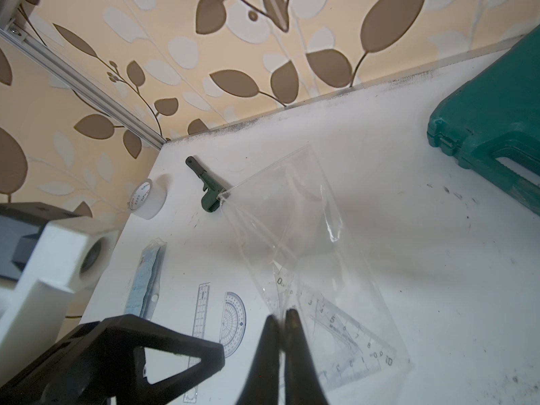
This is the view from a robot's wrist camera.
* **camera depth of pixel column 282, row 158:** 17.9 inches.
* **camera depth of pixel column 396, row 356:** 9.7 inches.
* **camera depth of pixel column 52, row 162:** 24.1 inches.
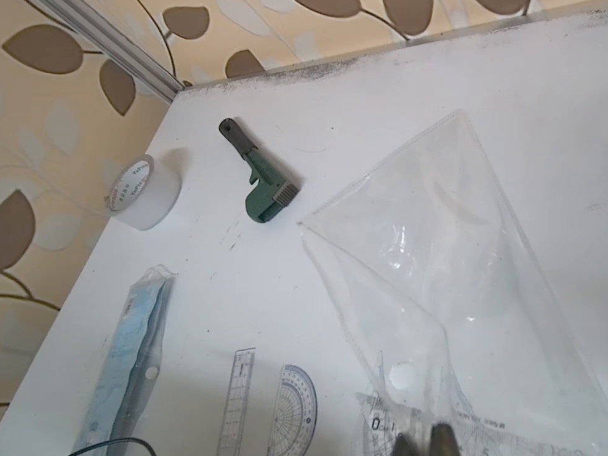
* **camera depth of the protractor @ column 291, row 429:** 15.4 inches.
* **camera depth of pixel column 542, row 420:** 9.9 inches.
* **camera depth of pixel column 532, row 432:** 10.0 inches.
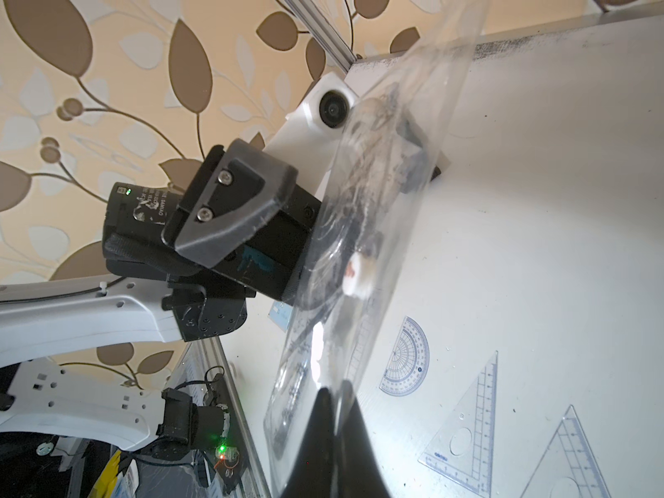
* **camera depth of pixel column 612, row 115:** 10.8 inches.
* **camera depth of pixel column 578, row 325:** 9.6 inches.
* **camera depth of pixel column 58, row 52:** 18.4 inches.
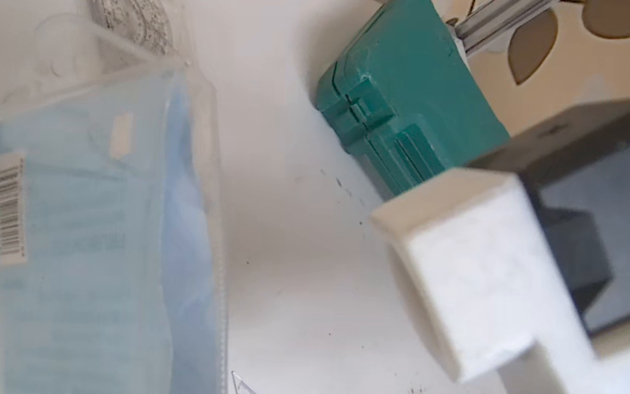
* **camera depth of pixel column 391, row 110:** 18.7 inches.
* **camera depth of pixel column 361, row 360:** 16.6 inches.
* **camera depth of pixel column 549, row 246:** 3.8 inches.
